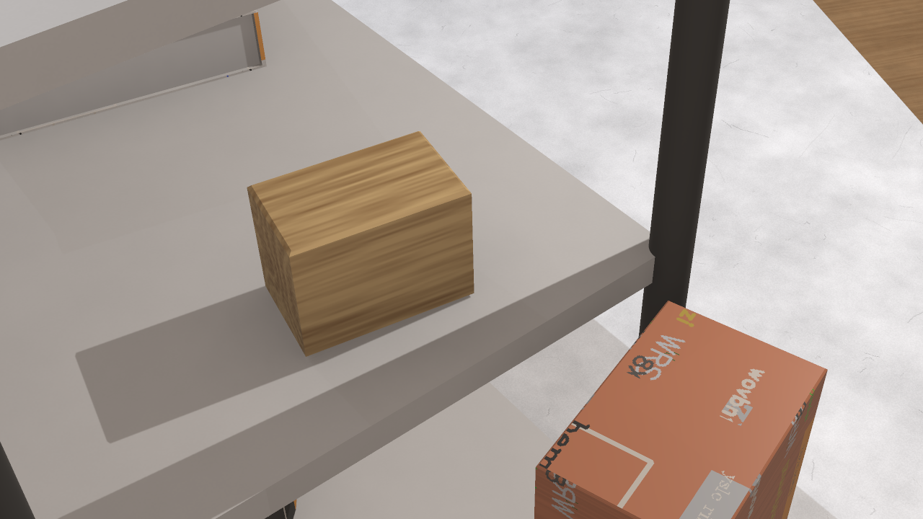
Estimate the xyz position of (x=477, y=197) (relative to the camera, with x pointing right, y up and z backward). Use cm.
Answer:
(0.6, 2.5, -48.4)

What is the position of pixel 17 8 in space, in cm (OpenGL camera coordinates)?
(-9.4, 5.4, -25.5)

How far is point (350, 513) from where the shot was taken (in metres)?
0.588

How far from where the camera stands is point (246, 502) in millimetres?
378

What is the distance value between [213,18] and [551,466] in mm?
196

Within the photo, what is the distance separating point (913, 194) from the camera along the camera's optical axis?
77.4cm

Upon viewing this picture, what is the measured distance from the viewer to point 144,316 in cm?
43.9

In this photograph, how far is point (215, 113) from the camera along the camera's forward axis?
0.531 metres

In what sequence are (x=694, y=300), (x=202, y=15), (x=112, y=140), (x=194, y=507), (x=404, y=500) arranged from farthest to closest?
(x=694, y=300) > (x=404, y=500) > (x=112, y=140) > (x=194, y=507) > (x=202, y=15)

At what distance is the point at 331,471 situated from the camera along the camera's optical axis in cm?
39.8

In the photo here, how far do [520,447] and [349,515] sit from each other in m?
0.094

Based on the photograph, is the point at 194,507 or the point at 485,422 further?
the point at 485,422

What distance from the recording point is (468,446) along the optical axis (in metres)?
0.616

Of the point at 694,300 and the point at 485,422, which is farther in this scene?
the point at 694,300

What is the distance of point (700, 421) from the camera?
1.347 ft

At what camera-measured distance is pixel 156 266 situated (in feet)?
1.504

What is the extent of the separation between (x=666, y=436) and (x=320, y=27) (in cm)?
28.1

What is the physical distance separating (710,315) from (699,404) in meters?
0.291

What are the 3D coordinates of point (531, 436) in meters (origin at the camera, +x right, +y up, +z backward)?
(0.036, -0.091, -0.620)

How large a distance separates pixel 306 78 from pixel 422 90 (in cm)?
5.5

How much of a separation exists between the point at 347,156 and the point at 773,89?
0.521 metres

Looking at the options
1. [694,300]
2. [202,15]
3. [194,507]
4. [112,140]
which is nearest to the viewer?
[202,15]
